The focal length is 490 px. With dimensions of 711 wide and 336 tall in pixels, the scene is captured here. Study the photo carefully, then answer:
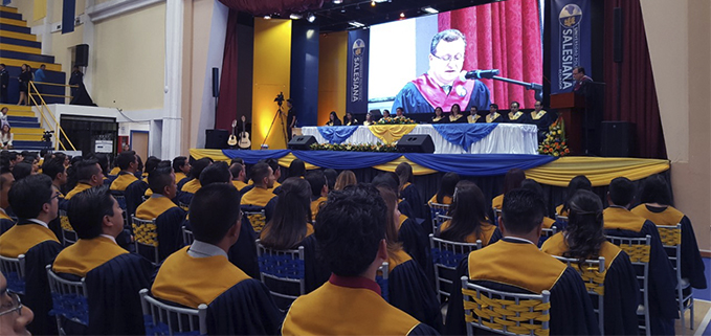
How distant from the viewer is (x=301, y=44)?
14812 mm

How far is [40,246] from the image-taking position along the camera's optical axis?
2.42 metres

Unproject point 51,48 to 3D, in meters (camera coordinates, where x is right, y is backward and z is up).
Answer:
(-11.73, -18.91, 4.61)

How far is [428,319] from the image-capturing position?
2221mm

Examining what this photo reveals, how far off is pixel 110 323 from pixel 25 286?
2.00 ft

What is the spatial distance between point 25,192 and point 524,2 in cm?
1207

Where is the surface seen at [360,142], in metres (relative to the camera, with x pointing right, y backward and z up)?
(0.11, -10.65, 0.55)

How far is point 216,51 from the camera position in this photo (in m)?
13.6

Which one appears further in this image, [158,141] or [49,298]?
[158,141]

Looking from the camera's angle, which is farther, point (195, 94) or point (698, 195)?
point (195, 94)

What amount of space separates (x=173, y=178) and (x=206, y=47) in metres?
10.6

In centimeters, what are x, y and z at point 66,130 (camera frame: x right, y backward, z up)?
(-913, -1546, 119)

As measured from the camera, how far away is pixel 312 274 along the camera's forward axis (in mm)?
2666

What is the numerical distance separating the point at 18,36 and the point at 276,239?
21236 millimetres

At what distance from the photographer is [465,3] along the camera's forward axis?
12305mm

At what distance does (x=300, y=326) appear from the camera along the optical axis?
4.14ft

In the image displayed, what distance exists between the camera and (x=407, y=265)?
7.30 ft

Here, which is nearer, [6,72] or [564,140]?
[564,140]

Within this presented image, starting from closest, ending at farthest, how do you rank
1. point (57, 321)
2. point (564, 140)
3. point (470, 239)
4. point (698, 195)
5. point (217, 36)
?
point (57, 321) → point (470, 239) → point (698, 195) → point (564, 140) → point (217, 36)

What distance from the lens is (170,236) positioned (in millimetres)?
3576

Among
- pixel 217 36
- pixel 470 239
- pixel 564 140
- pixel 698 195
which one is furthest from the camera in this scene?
pixel 217 36

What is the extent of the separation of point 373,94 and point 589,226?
12212 millimetres

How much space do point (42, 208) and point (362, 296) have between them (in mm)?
2082
